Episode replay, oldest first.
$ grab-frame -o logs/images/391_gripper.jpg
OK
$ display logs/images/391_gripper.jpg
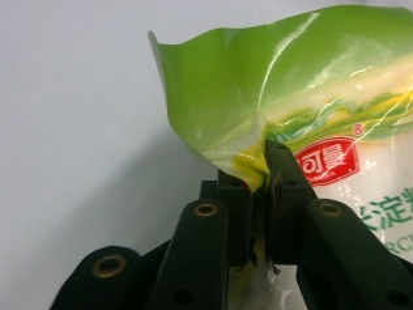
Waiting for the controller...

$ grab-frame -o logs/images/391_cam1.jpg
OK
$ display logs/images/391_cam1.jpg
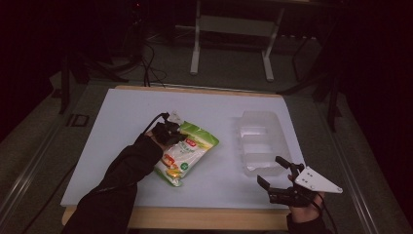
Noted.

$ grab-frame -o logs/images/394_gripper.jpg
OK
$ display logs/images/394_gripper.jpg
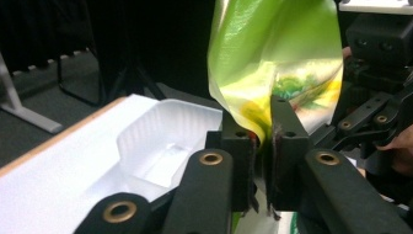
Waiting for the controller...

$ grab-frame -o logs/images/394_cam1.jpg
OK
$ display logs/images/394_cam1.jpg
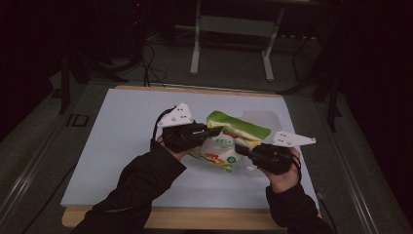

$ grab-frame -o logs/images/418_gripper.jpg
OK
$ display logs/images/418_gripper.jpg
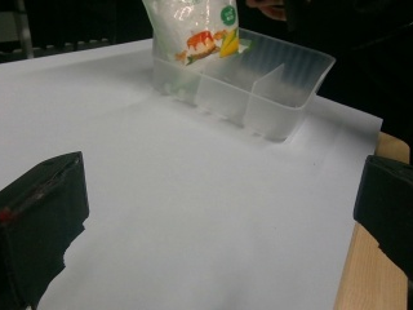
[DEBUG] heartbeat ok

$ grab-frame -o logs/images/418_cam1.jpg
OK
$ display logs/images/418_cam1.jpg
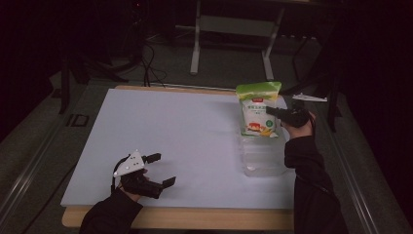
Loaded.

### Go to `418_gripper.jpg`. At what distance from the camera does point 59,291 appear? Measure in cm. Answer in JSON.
{"answer_cm": 16.7}

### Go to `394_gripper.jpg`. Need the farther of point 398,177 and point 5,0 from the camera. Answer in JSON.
{"answer": "point 5,0"}

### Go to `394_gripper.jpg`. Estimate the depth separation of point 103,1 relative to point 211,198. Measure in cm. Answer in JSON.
{"answer_cm": 133.4}

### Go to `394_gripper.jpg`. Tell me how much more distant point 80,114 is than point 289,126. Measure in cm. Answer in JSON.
{"answer_cm": 165.2}

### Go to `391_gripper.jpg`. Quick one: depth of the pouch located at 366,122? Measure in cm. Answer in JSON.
{"answer_cm": 9.8}

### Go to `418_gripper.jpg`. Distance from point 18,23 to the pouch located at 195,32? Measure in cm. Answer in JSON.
{"answer_cm": 161.0}

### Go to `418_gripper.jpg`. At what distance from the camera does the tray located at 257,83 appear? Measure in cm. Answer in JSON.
{"answer_cm": 35.5}

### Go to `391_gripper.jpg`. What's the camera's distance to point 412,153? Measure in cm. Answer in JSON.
{"answer_cm": 9.5}

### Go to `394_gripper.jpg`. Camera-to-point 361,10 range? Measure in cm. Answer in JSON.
{"answer_cm": 17.5}

